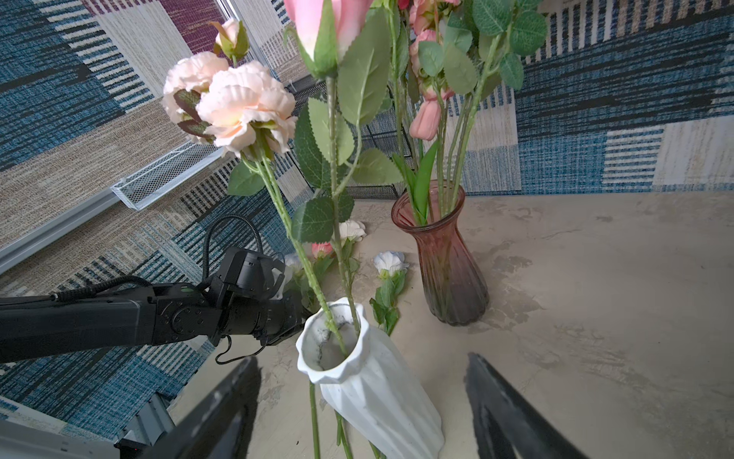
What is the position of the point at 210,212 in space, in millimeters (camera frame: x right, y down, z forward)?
(-415, -36, 703)

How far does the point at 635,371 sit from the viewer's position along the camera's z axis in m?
0.305

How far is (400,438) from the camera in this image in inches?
10.13

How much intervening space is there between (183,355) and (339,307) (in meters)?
0.663

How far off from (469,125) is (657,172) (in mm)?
452

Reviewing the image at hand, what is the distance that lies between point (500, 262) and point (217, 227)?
0.704 meters

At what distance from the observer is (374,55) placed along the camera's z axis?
0.506 ft

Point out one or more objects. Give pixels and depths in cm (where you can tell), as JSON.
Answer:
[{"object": "brown glass vase", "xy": [444, 258]}, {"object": "white ribbed vase", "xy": [369, 381], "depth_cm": 21.5}]

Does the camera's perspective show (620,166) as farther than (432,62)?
Yes

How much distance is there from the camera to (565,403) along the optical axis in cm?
31.0

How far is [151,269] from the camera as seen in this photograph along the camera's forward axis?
61.4 cm

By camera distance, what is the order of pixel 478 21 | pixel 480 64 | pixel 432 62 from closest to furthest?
pixel 478 21, pixel 480 64, pixel 432 62

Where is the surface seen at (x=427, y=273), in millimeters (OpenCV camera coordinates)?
(98, 66, 391)

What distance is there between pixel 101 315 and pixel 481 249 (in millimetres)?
580

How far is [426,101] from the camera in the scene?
315mm

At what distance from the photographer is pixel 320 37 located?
0.468 feet

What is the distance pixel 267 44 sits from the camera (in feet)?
2.364

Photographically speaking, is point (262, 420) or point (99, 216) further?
point (99, 216)
